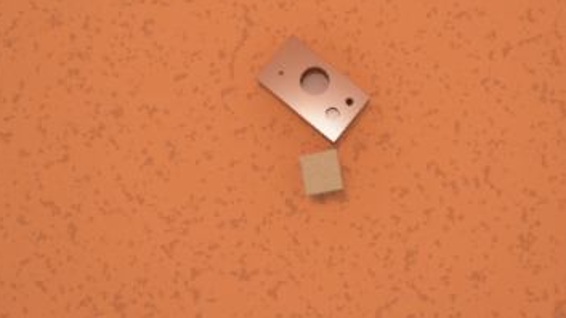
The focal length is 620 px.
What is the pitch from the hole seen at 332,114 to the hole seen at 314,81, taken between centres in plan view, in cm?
4
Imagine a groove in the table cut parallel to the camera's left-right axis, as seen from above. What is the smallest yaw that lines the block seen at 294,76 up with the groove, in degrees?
40
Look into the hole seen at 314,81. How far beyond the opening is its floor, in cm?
3
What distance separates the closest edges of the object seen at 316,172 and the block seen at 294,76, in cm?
1
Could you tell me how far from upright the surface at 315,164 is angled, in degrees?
90
